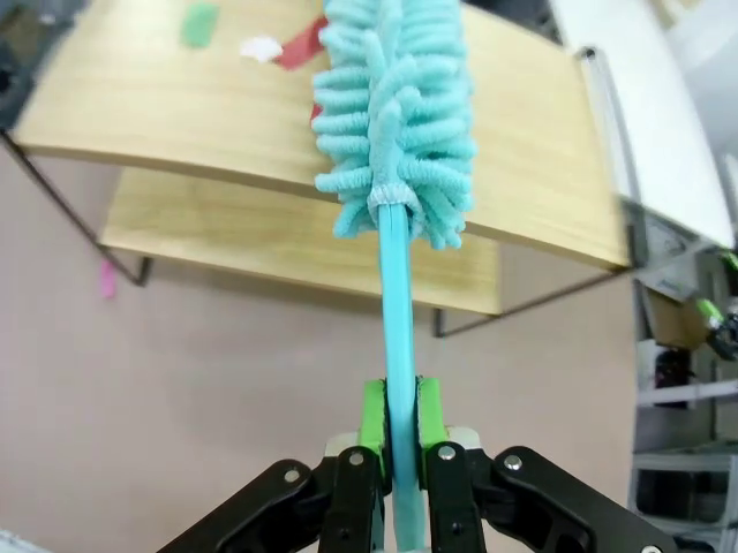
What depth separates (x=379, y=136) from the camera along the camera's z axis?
0.446ft

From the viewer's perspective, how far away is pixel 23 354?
409mm

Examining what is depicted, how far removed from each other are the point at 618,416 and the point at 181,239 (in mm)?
713

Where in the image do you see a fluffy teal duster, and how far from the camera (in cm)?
(398, 115), 13.5 cm

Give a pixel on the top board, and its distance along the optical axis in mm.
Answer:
[151,104], 191 mm

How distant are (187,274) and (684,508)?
2.35 m

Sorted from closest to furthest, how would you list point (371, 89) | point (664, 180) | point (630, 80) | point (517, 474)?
1. point (517, 474)
2. point (371, 89)
3. point (664, 180)
4. point (630, 80)

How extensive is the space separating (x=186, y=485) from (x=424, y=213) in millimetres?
463

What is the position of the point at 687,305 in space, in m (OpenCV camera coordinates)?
(1.722, 0.115, 1.835)

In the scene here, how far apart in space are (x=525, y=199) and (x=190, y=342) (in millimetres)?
418

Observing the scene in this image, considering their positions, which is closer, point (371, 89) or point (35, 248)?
point (371, 89)

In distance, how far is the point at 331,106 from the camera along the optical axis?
15.4cm

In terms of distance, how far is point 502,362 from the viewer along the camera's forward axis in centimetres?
58.5

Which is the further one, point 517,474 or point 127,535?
point 127,535

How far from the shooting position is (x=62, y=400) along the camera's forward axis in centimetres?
41.4

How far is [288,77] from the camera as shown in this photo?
21.5cm

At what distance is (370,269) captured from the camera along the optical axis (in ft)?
1.28

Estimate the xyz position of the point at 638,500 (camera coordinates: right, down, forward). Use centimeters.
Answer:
(116.9, 95.2, 140.8)

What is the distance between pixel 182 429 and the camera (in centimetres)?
45.2
